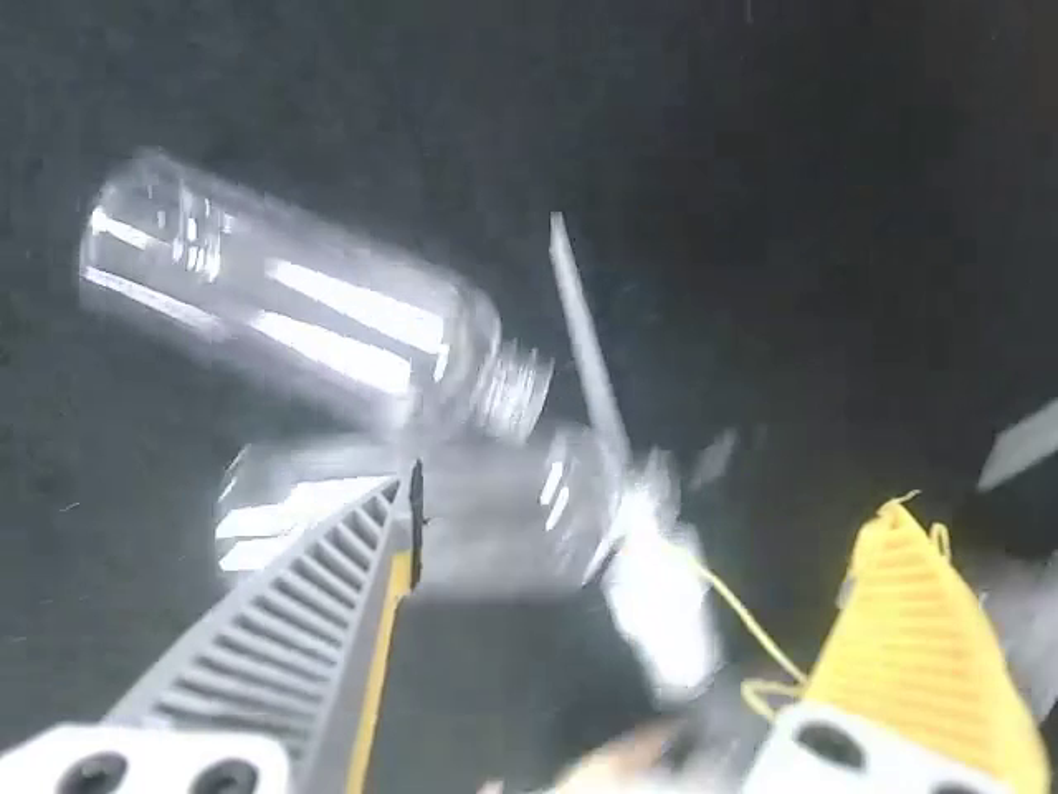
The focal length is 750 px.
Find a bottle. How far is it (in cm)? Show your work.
Position in the image: (314, 306)
Opposite edges: (91, 211), (540, 409)
Apparent size = √((540 - 91)² + (409 - 211)²) = 491 px
True size ≈ 14.8 cm
Distance = focal length × true size / apparent size = 750 × 14.8 / 491 = 22.6 cm
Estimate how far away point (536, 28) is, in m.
0.209
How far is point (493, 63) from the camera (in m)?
0.211
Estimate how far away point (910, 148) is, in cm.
20.5
